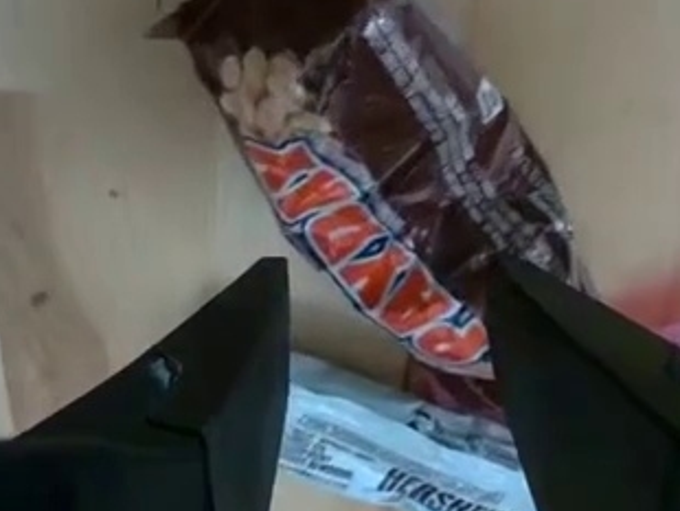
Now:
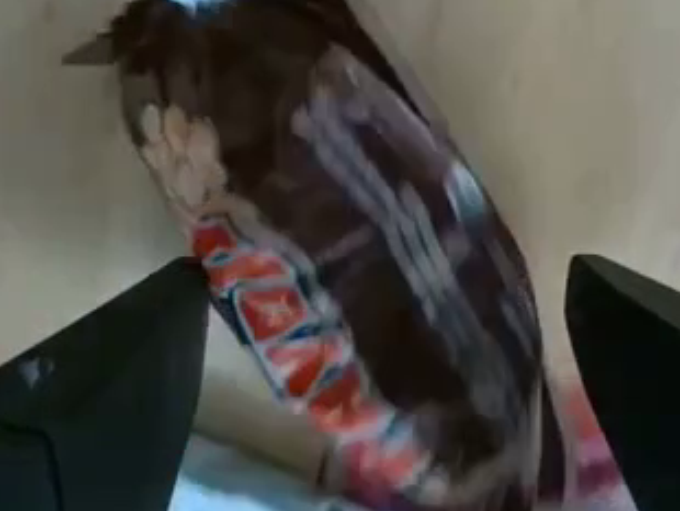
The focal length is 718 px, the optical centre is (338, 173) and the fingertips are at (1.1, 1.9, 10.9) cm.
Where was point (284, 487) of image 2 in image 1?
[375, 393]
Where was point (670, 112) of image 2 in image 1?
out of view
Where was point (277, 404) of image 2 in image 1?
[357, 317]
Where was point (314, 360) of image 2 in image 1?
[383, 271]
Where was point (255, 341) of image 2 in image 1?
[330, 264]
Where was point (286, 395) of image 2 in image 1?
[363, 308]
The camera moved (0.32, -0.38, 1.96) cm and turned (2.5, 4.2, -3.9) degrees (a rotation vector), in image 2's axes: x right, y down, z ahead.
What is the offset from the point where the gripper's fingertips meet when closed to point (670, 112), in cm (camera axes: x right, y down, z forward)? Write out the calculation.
Match in image 1: out of view, so can't triangulate
Depth: about 11.0 cm
Right of the camera = (x - centre x) * depth / focal length = (670 - 338) * 11.0 / 718 = 5.1 cm
Down from the camera = (y - centre y) * depth / focal length = (112 - 173) * 11.0 / 718 = -0.9 cm
From the fingertips = (right, down, depth) - fingertips = (5.1, -0.9, 11.0) - (1.1, 1.9, 10.9) = (4.0, -2.8, 0.1) cm
Between the fingers? no
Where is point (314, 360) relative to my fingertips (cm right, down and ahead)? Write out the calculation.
Match in image 1: (383, 271)
Lens distortion: small
With the camera's turn undone = (383, 271) rotated by (-2.5, -4.2, 3.9) degrees = (323, 304)
Parallax in y = 304 - 360 = -56 px
Pixels from centre = 304 - 173 = 131 px
Depth = (focal length * move down - pixels from centre * move ahead) / parallax = (718 * (-0.38) - 131 * 1.96) / (-56) = (-272.84 - 256.76) / (-56) = -529.6 / (-56) = 9.5 cm
Right of the camera = (x - centre x) * depth / focal length = (314 - 338) * 9.5 / 718 = -0.3 cm
Down from the camera = (y - centre y) * depth / focal length = (360 - 173) * 9.5 / 718 = 2.5 cm
From the fingertips = (right, down, depth) - fingertips = (-0.3, 2.5, 9.5) - (1.1, 1.9, 10.9) = (-1.4, 0.6, -1.4) cm
Between the fingers? yes
